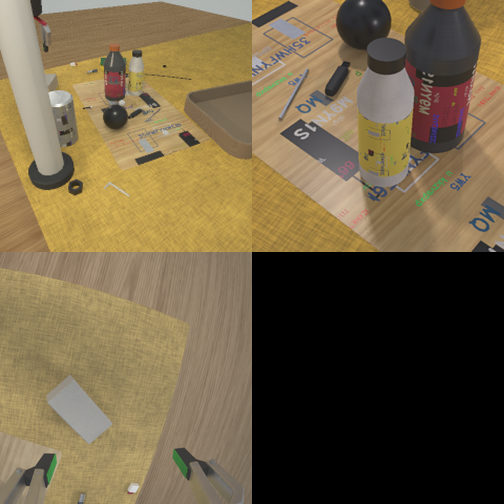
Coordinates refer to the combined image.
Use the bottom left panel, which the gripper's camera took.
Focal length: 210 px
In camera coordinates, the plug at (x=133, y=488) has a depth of 367 mm.
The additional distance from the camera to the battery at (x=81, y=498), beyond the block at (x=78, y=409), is 64 mm.
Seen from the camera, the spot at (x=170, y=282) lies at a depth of 1035 mm.
